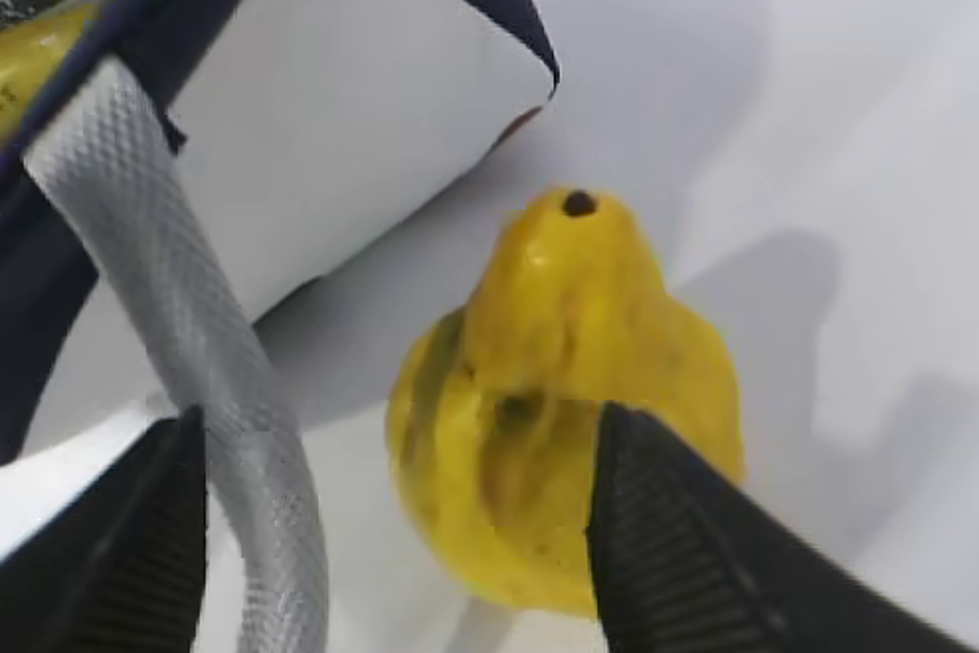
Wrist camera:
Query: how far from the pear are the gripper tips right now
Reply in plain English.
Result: About 6.1 centimeters straight-line.
